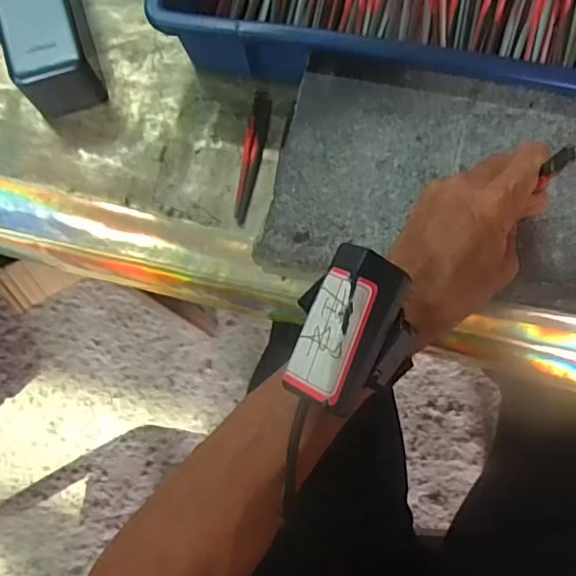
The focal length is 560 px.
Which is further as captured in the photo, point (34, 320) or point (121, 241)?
point (34, 320)

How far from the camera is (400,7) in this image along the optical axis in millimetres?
419

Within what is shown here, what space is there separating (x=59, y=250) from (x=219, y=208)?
133 mm

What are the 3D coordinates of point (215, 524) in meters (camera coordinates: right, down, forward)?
(-0.032, 0.106, 0.253)

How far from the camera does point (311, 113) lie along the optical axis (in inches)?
14.96

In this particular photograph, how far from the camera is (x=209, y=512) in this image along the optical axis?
25.6 centimetres

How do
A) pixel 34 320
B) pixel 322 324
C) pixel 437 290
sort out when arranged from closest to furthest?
pixel 322 324 → pixel 437 290 → pixel 34 320

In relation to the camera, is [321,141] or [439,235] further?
[321,141]

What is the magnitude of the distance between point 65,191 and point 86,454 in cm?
60.6

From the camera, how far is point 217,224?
429 mm

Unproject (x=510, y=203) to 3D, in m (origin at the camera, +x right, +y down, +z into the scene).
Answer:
(0.105, -0.040, 0.259)

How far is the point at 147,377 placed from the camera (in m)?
0.940

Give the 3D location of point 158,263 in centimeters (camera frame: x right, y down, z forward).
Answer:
(-9.8, -1.9, 43.9)

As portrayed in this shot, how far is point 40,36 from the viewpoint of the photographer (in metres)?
0.414

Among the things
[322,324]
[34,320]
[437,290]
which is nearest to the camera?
[322,324]

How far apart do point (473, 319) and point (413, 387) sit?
53.8cm

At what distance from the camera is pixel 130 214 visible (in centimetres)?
43.2

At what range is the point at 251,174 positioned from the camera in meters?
0.433

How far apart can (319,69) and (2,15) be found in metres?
0.231

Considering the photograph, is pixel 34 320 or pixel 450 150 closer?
pixel 450 150

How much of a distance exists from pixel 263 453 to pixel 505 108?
275 mm

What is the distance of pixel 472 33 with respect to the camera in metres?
0.406

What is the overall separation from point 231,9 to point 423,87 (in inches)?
6.41
